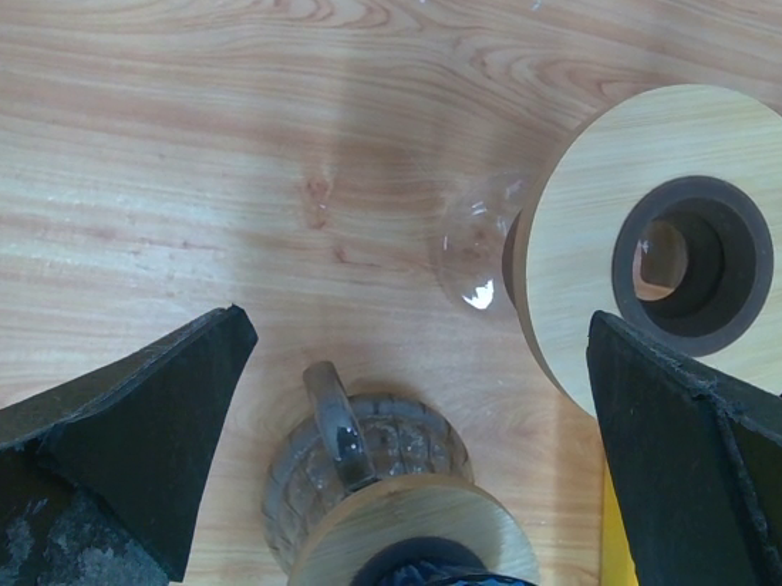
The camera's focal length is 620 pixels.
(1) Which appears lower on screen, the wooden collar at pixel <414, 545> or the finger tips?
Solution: the wooden collar at pixel <414, 545>
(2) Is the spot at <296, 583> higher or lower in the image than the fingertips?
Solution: lower
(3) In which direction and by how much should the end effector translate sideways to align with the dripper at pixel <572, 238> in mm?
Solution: right by 50 millimeters
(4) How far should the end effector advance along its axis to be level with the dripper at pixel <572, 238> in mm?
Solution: around 44 millimeters
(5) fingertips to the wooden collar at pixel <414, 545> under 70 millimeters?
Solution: nope
